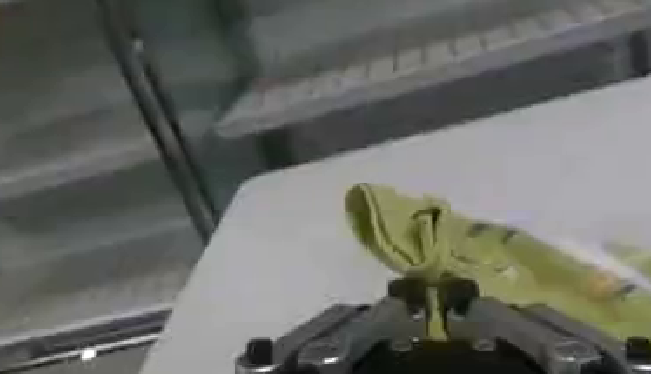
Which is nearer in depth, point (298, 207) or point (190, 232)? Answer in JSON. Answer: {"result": "point (298, 207)"}
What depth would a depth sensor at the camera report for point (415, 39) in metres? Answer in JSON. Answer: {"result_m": 1.20}
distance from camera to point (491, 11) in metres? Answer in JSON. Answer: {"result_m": 1.20}
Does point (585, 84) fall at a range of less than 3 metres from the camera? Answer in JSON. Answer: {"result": true}
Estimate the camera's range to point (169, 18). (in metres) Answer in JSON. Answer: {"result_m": 1.35}
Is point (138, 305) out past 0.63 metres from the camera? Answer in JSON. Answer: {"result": true}
